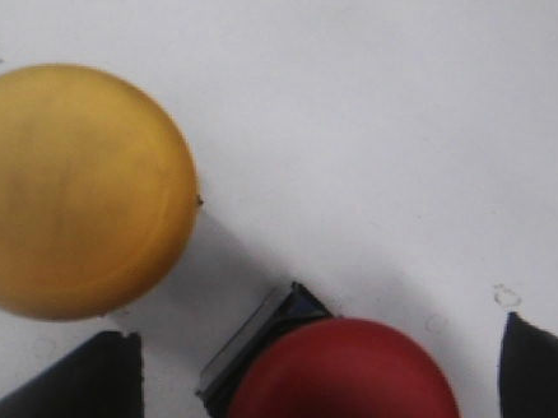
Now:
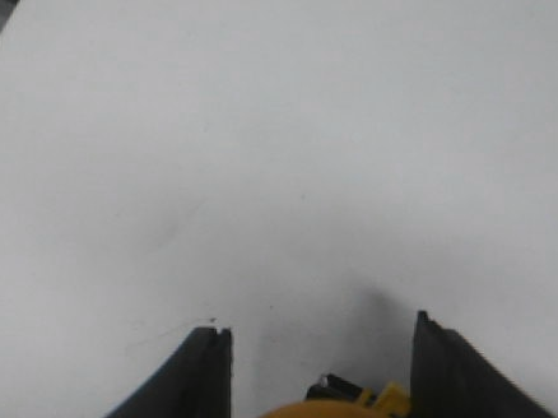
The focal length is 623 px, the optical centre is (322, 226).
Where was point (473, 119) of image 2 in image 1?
out of view
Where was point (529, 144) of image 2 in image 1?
[363, 15]
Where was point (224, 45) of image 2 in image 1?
out of view
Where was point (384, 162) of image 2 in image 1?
out of view
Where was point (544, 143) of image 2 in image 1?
[376, 19]
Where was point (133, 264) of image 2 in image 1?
out of view
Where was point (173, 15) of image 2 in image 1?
out of view
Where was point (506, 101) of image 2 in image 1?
out of view
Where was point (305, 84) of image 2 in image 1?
out of view
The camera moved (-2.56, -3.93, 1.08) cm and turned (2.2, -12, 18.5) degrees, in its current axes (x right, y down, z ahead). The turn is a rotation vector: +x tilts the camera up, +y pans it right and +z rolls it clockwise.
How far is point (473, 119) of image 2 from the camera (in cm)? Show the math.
Match in image 1: out of view, so can't triangulate
Estimated depth ≈ 17.2 cm
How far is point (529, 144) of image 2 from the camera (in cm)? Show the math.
Match in image 1: (363, 15)
Lens distortion: small
Without the rotation = (363, 15) rotated by (-2.2, 12, -18.5) degrees = (427, 13)
Disparity in y = 13 − 144 = -131 px
Pixels from centre = 13 − 226 = -213 px
Depth = (focal length × move down − pixels from centre × move ahead) / disparity = (623 × (-3.93) − (-213) × 1.08) / (-131) = (-2448.39 − (-230.04)) / (-131) = -2218.35 / (-131) = 16.9 cm
